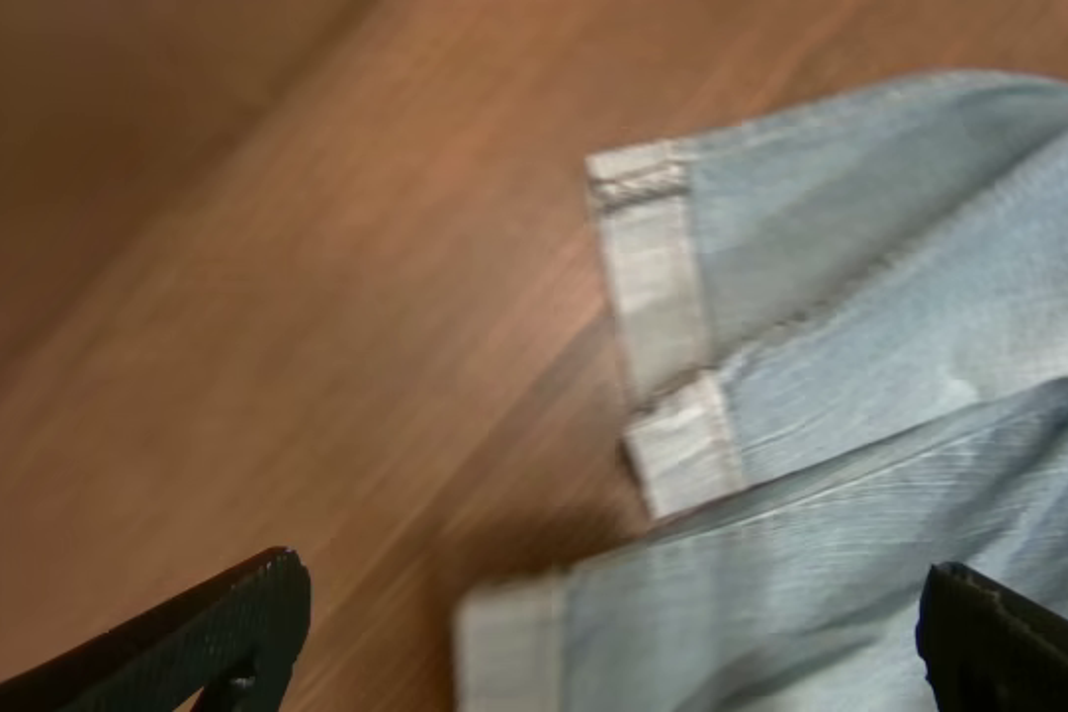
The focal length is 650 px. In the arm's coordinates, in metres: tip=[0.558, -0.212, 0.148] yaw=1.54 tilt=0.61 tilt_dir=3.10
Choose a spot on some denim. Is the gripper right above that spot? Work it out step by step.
Denim: at (928, 283)
Going straight down, the gripper lands at: (610, 505)
Error right in the picture ≈ 0.126 m
Error up in the picture ≈ 0.089 m
Picture right, in the arm's axes = (cos(yaw), sin(yaw)) = (cos(1.54), sin(1.54)) = (0.031, 1.000)
Picture up, in the arm's axes = (-sin(yaw), cos(yaw)) = (-1.000, 0.031)
Move = error right × picture right + error up × picture up = 0.126 × (0.031, 1.000) + 0.089 × (-1.000, 0.031) = (-0.085, 0.129) m
New position = tip + move = (0.558, -0.212) + (-0.085, 0.129) = (0.473, -0.083) m
Length of the move = √((-0.085)² + 0.129²) = 0.154 m
Lined up (within 0.02 m)? 0.154 ≥ 0.02, so no
